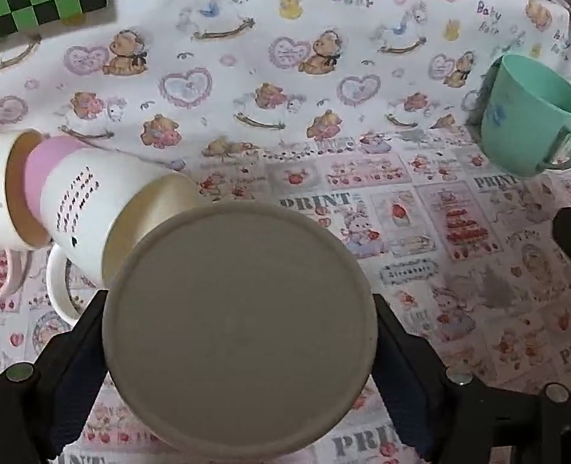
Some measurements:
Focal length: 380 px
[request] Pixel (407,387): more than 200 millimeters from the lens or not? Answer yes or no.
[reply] No
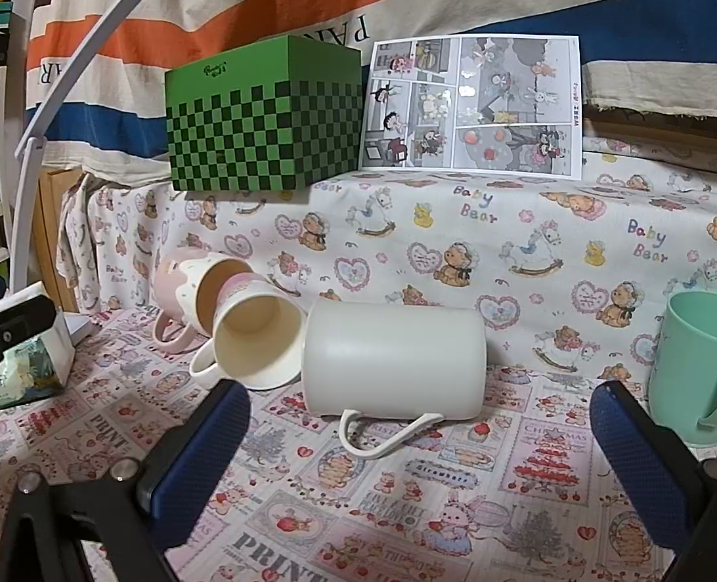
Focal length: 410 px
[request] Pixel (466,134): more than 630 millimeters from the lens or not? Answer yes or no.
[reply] No
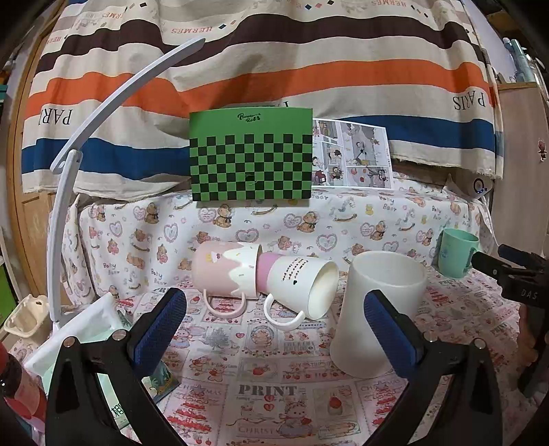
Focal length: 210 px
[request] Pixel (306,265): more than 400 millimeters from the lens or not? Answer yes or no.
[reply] No
